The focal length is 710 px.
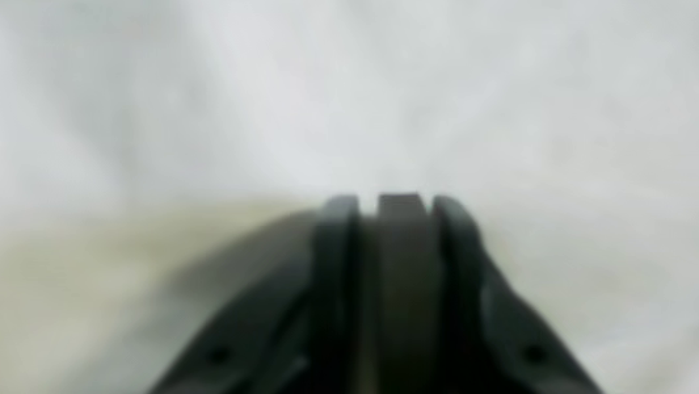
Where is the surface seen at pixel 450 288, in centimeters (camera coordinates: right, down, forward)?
(1.4, 1.2, 9.5)

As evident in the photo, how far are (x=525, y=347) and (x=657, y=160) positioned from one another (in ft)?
0.217

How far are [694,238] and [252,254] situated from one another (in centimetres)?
8.1

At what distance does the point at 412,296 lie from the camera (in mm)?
93

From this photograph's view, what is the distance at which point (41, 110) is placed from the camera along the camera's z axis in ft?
0.413

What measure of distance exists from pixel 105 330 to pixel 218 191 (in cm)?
3.0

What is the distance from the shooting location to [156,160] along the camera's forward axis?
0.410 feet

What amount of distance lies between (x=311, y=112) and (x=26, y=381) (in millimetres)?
66

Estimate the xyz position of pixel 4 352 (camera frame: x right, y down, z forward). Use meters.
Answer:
(-0.057, 0.026, 0.119)

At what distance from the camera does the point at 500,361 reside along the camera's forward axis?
81 mm

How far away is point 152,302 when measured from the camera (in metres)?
0.122

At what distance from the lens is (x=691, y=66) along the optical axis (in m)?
0.137

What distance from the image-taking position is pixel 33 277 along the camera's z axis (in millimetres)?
122

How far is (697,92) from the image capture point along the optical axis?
136 mm

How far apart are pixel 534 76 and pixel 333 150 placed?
4.0 centimetres

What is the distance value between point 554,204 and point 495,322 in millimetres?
49

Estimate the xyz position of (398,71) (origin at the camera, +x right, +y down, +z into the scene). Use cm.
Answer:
(0.9, -2.2, 13.4)

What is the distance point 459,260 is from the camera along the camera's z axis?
9.5cm
